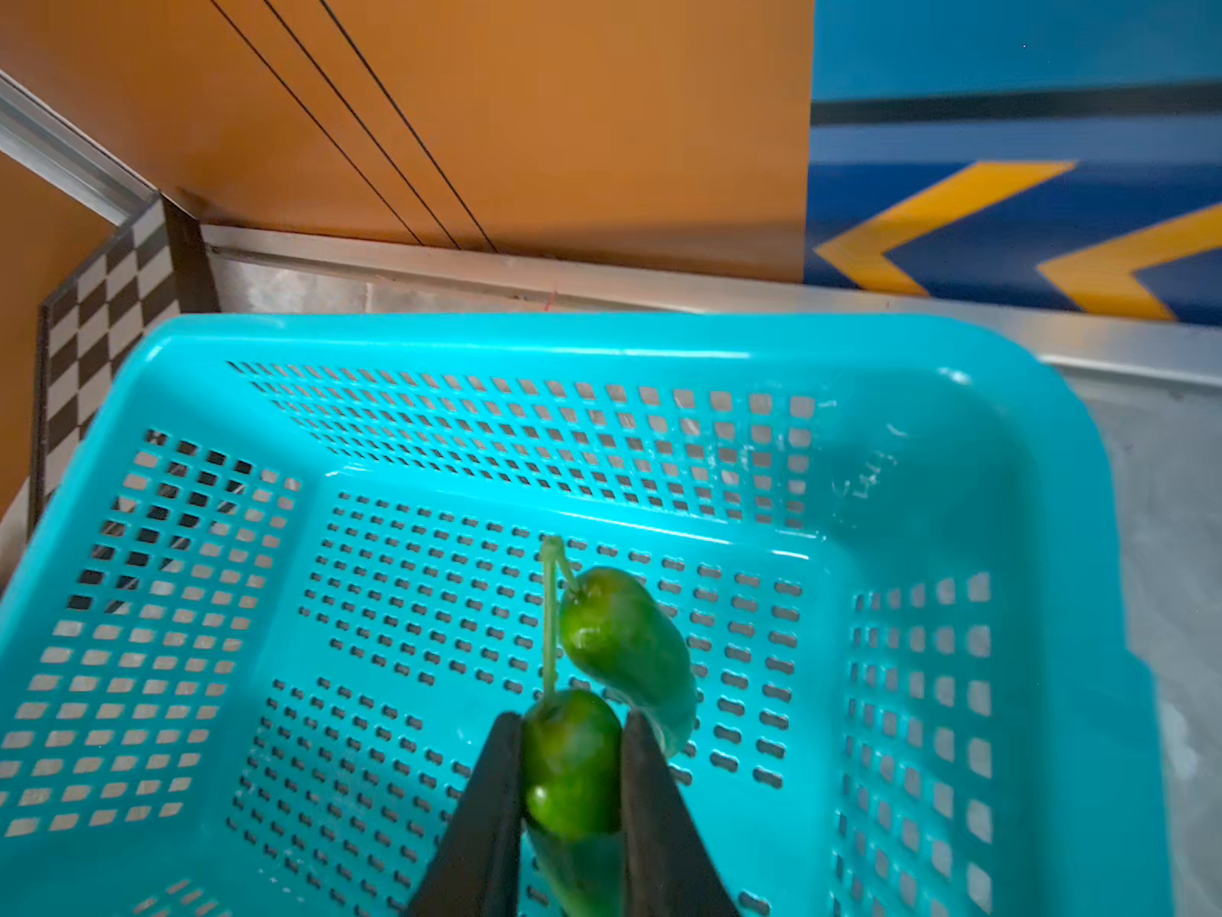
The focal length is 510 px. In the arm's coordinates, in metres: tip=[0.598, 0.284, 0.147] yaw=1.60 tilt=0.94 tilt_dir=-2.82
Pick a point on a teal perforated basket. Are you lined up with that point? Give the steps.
Teal perforated basket: pixel (258, 654)
Going straight down, the gripper lands at: (574, 741)
Error right in the picture ≈ -0.233 m
Error up in the picture ≈ 0.025 m
Picture right, in the arm's axes = (cos(yaw), sin(yaw)) = (cos(1.60), sin(1.60)) = (-0.029, 1.000)
Picture up, in the arm's axes = (-sin(yaw), cos(yaw)) = (-1.000, -0.029)
Move = error right · picture right + error up · picture up = -0.233 · (-0.029, 1.000) + 0.025 · (-1.000, -0.029) = (-0.018, -0.234) m
Goal = tip + move = (0.598, 0.284) + (-0.018, -0.234) = (0.580, 0.050) m
Length of the move = √((-0.018)² + (-0.234)²) = 0.235 m
Lined up (within 0.02 m)? 0.235 ≥ 0.02, so no
